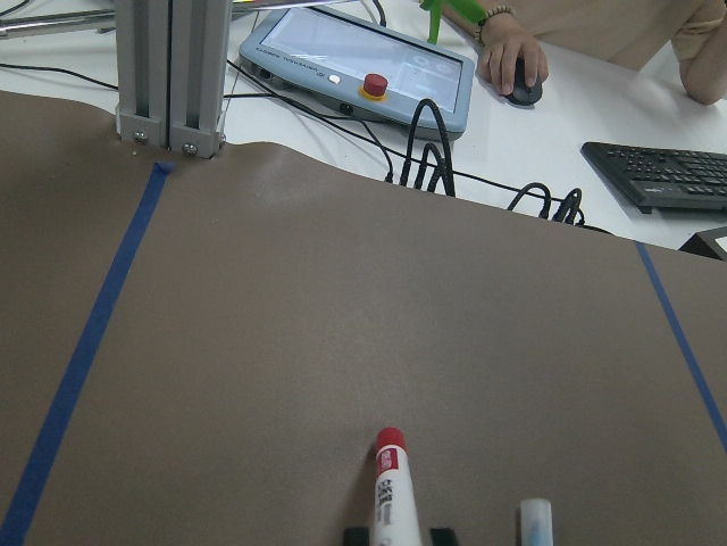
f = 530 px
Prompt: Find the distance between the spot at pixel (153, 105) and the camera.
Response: It's 34.7 cm away.

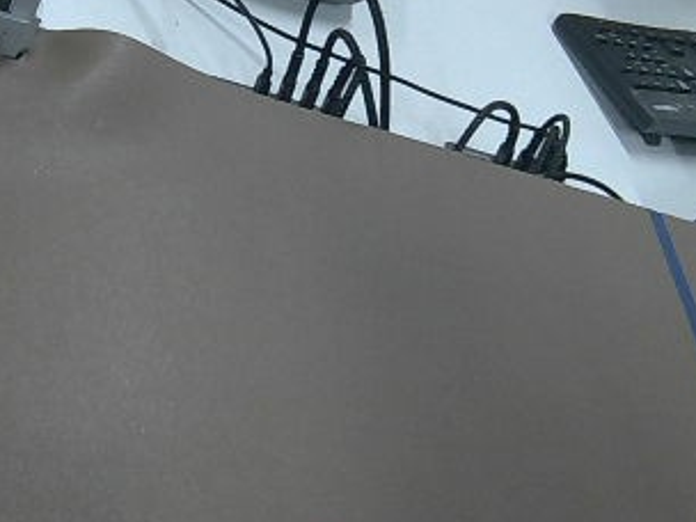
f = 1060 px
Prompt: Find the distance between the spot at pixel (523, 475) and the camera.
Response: It's 44.2 cm away.

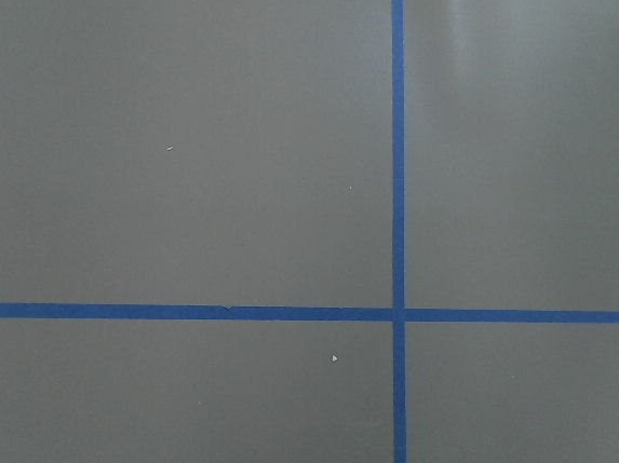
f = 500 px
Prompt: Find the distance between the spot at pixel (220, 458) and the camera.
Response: It's 35.9 cm away.

